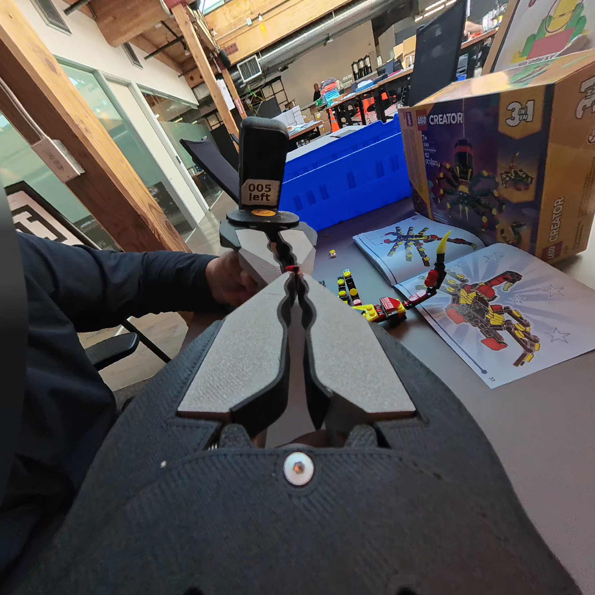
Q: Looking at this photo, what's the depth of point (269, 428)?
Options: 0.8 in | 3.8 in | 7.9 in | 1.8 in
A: 7.9 in
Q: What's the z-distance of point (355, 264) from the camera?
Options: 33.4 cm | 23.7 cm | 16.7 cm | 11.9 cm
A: 33.4 cm
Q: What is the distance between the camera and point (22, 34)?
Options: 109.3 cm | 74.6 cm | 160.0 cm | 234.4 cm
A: 74.6 cm
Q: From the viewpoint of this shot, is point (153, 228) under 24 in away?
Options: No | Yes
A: No
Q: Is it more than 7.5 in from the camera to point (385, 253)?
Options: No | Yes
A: Yes
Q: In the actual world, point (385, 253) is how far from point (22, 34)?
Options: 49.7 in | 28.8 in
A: 49.7 in
